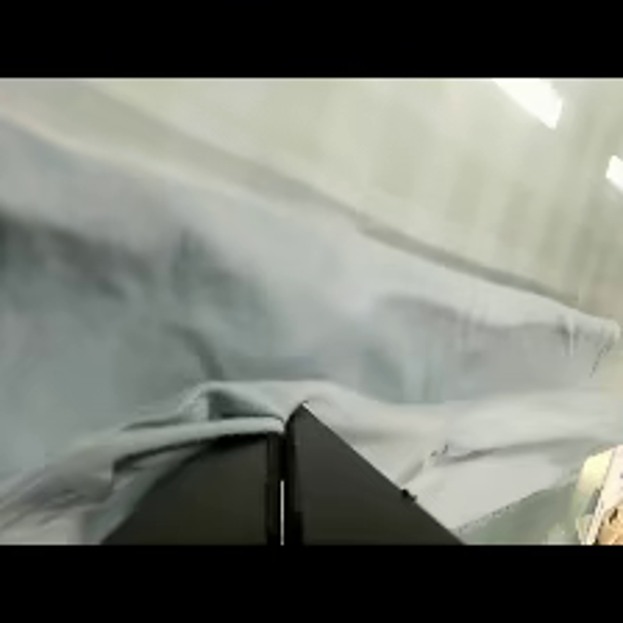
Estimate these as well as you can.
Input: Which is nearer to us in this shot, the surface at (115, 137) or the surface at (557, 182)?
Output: The surface at (115, 137).
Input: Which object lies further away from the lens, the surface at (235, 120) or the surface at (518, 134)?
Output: My answer is the surface at (518, 134).
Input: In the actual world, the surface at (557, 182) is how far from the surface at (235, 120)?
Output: Approximately 30.7cm.
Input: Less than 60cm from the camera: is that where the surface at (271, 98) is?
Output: yes
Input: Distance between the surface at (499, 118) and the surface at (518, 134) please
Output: They're about 3.1cm apart.
